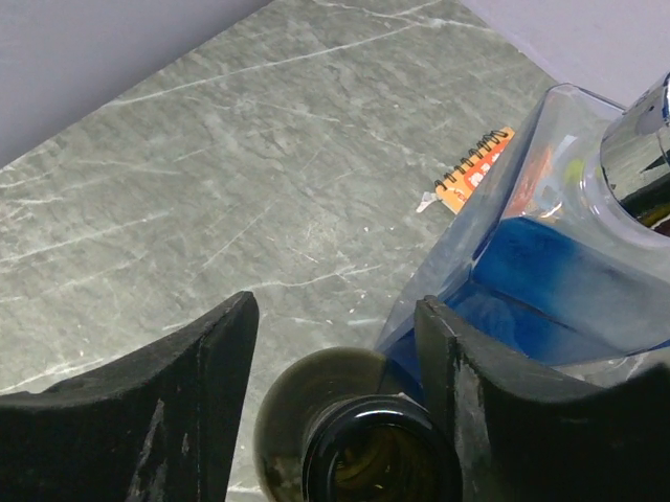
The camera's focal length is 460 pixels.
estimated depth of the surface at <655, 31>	15 in.
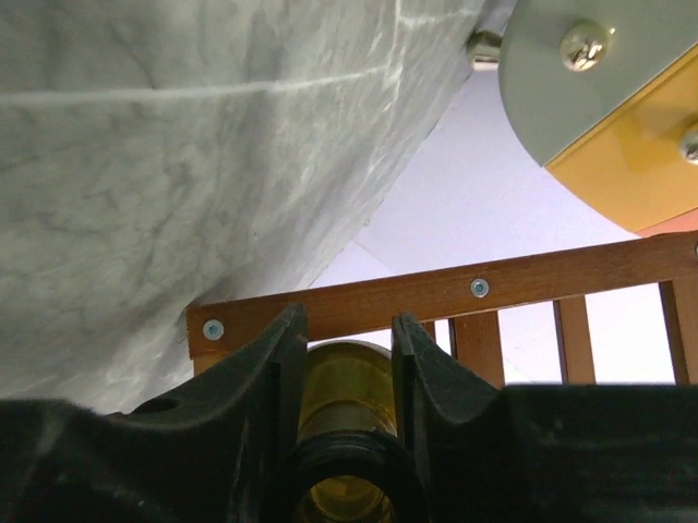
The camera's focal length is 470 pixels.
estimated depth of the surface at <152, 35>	3 in.
